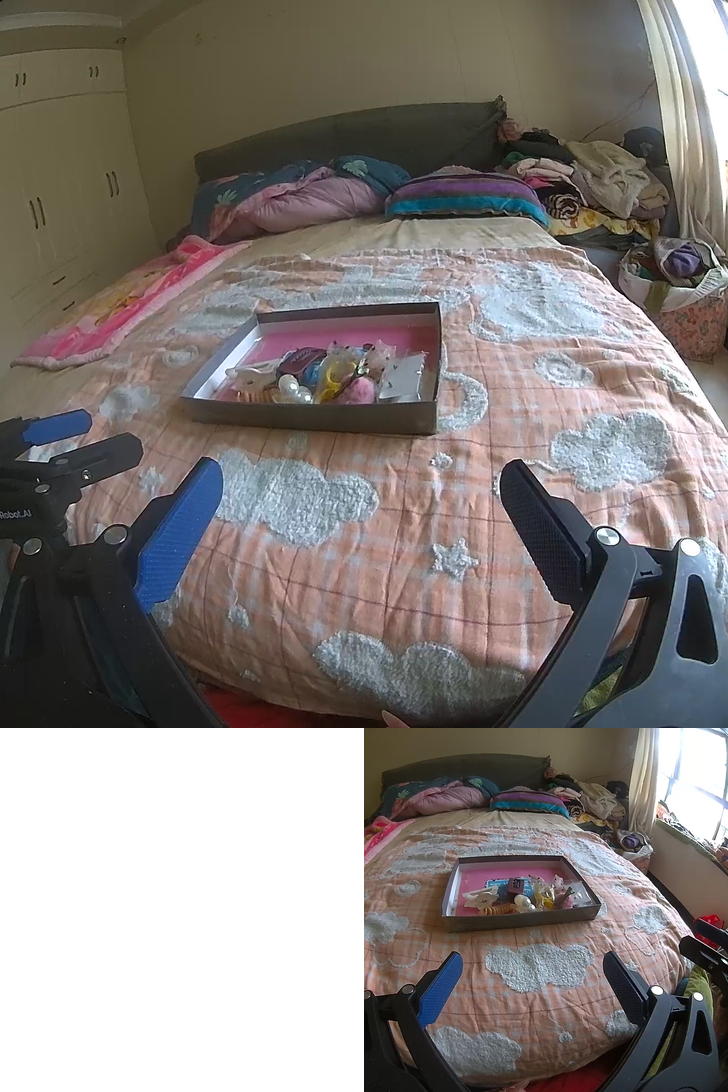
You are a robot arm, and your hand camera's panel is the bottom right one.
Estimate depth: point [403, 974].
Its depth is about 0.187 meters.
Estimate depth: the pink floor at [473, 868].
Its depth is about 0.423 meters.
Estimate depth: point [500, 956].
Its depth is about 0.259 meters.
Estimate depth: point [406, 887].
Its depth is about 0.322 meters.
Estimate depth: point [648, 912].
Its depth is about 0.420 meters.
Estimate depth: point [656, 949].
Its depth is about 0.328 meters.
